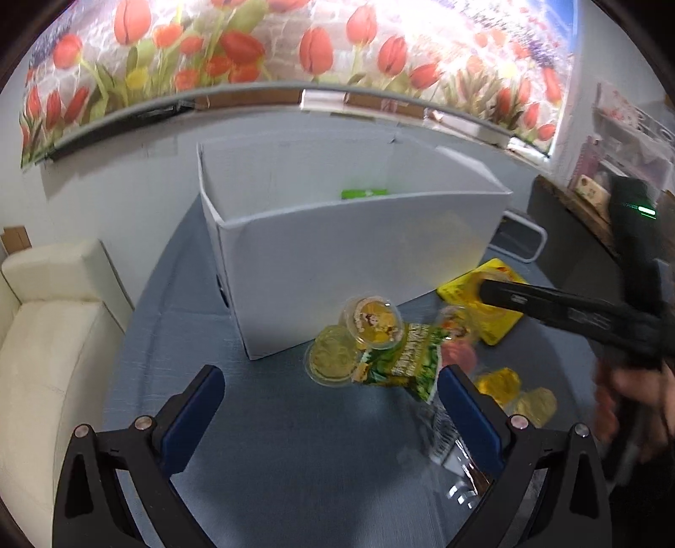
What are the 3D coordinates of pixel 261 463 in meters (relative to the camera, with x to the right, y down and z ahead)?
(-0.046, 0.112, 0.137)

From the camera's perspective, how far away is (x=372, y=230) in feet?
0.516

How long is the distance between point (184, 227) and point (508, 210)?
473mm

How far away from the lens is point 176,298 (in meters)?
0.222

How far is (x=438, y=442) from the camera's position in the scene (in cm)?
15.0

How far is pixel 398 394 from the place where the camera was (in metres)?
0.183

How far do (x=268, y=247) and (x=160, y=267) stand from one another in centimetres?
20.3

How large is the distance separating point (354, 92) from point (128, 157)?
48.8 centimetres

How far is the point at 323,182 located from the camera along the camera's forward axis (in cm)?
33.8

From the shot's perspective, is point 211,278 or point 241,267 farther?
point 211,278

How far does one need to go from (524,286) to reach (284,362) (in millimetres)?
187

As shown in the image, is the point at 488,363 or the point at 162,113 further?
the point at 162,113

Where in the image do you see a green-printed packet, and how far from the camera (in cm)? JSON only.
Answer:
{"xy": [404, 358], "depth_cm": 18.0}

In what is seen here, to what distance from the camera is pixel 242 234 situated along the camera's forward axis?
0.379 feet

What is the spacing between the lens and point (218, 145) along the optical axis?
23.8 centimetres

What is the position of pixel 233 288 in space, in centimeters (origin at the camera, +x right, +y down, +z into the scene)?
(-5.5, -0.2, 13.6)

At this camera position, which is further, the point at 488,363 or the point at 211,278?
the point at 211,278

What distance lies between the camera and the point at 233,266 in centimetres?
12.5

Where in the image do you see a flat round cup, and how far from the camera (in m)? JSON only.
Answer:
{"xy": [331, 360], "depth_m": 0.188}

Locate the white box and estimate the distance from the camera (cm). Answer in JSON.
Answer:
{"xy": [359, 274], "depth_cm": 18.3}
